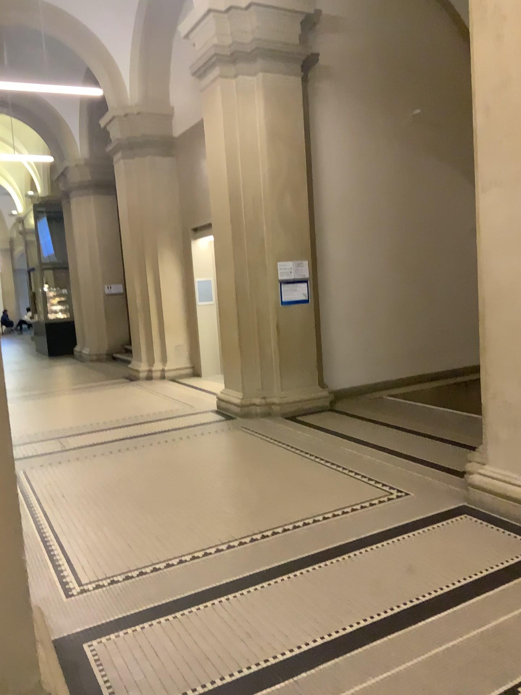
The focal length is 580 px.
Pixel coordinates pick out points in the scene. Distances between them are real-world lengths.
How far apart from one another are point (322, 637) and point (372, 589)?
462mm

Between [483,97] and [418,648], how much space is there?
10.2 ft

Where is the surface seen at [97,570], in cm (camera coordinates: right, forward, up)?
(-90, 324, -129)

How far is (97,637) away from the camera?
261 cm

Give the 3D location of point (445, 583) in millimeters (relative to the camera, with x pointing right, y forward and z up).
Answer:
(916, 2855, -1203)

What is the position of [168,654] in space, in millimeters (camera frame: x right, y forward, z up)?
(-384, 2439, -1325)

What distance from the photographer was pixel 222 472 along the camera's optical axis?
15.5ft

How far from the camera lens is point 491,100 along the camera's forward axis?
350cm

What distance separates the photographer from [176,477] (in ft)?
15.3

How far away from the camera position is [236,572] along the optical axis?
314cm

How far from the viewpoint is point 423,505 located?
3869 millimetres

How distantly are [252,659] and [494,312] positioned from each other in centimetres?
244

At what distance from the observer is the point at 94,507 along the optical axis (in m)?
4.17

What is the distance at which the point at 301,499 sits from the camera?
4.12 m

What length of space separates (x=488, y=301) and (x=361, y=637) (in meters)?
2.21

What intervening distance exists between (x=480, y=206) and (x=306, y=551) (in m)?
2.38

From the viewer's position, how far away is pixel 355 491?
13.8 ft
